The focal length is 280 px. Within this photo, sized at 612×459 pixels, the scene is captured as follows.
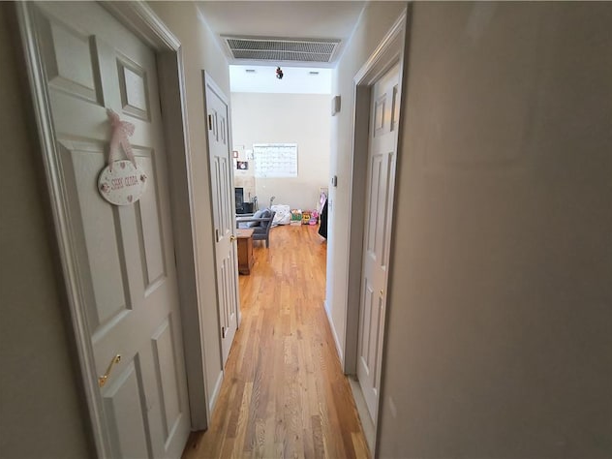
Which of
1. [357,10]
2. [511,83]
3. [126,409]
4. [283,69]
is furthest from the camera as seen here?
[283,69]

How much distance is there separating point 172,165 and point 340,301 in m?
1.57

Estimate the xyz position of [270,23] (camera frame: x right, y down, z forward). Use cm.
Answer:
(-21, -123, 165)

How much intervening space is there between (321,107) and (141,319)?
6.60 m

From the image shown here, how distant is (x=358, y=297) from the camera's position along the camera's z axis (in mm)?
1922

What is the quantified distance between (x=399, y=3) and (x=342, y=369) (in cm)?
219

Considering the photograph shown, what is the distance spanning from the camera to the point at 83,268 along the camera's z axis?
2.49ft

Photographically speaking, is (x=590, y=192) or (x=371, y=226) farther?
(x=371, y=226)

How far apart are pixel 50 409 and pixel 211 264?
113 centimetres

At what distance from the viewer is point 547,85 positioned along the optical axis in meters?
0.47

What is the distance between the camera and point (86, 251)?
77 centimetres

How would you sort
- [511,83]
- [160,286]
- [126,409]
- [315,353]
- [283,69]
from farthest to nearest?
1. [283,69]
2. [315,353]
3. [160,286]
4. [126,409]
5. [511,83]

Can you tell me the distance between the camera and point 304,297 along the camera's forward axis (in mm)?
3246

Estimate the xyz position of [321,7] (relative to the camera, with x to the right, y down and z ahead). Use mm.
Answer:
(79, -1171, 1455)

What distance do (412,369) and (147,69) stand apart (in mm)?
1541

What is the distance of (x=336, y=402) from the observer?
185cm

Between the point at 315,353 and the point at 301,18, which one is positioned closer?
the point at 301,18

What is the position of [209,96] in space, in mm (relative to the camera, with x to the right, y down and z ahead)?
(-586, -808, 1674)

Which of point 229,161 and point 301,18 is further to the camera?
point 229,161

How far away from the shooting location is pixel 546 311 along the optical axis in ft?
1.57

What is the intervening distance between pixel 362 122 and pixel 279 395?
1.88m

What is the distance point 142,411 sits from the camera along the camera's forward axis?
108 centimetres

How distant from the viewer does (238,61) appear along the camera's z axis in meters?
2.30
